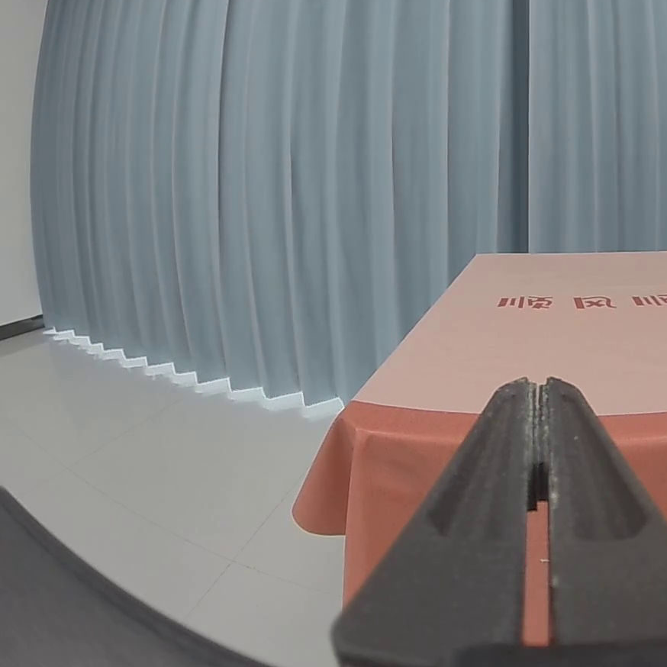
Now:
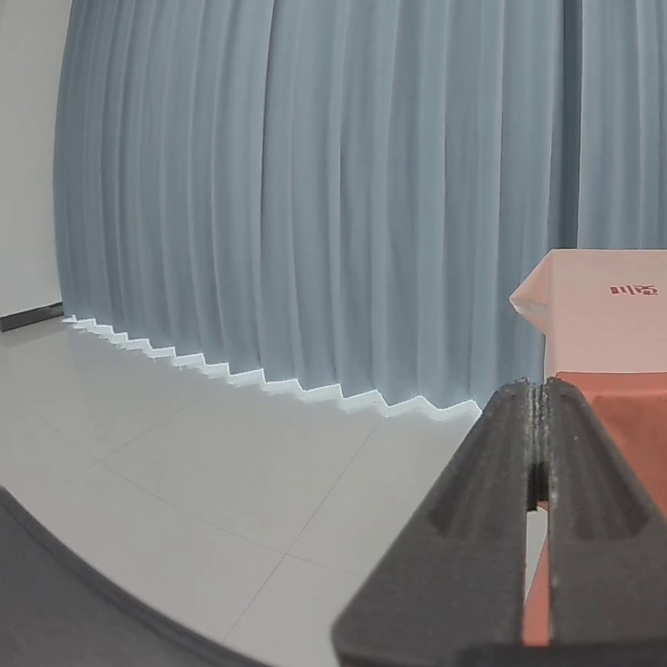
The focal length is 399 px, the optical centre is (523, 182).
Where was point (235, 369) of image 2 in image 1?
[202, 378]
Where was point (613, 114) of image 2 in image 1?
[566, 111]
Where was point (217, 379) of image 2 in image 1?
[186, 388]
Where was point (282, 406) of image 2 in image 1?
[247, 414]
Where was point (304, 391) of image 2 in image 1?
[268, 399]
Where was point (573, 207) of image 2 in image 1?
[524, 208]
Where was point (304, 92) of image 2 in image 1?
[258, 98]
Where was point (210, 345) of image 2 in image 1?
[178, 354]
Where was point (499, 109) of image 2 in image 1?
[446, 109]
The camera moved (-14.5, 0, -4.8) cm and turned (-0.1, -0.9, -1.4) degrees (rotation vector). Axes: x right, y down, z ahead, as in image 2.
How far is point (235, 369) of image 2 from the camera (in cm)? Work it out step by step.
Match in image 1: (202, 378)
Lens distortion: too large to triangulate
Depth ≈ 140.2 cm
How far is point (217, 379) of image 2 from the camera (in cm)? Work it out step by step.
Match in image 1: (186, 388)
Lens distortion: too large to triangulate
Depth ≈ 136.7 cm
